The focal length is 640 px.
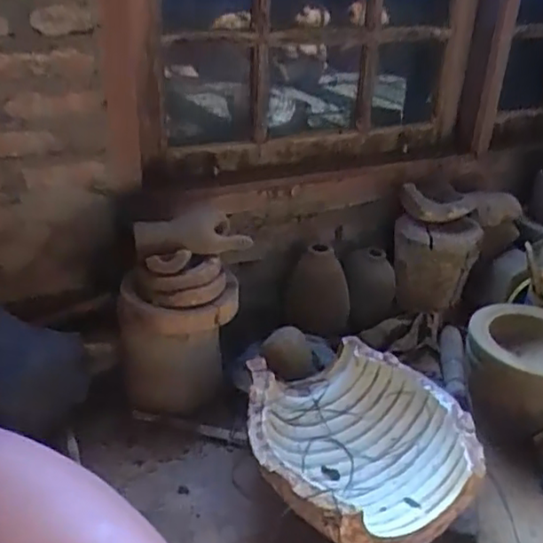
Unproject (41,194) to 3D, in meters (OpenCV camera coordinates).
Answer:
(-0.392, -0.131, 1.094)

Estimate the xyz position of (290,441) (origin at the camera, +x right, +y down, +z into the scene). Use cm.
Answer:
(3.0, 26.9, 99.9)

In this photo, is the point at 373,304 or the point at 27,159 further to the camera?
the point at 373,304

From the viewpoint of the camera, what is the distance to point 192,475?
1028mm

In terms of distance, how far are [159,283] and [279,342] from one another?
0.248 meters

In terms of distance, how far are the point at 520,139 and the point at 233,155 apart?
66.1 centimetres

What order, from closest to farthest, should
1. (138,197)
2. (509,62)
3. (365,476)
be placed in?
(365,476), (138,197), (509,62)

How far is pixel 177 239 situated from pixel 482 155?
0.726 metres

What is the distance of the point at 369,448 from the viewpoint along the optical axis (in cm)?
103.1

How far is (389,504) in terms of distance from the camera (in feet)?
3.109

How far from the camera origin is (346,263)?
1.353 metres

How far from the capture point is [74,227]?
3.784 feet

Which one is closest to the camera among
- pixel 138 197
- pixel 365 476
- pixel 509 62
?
pixel 365 476

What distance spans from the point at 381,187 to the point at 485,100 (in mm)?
305

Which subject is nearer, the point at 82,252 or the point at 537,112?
the point at 82,252

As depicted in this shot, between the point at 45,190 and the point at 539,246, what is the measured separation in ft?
3.170

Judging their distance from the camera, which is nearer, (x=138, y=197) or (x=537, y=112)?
(x=138, y=197)

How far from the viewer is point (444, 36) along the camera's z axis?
4.149ft

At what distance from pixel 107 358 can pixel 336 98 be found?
185.2 cm

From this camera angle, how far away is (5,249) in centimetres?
112.6

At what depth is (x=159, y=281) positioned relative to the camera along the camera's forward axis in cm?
105.2

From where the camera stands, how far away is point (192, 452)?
1057 millimetres

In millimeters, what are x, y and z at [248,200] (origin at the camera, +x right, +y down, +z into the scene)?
(-44, -141, 1255)
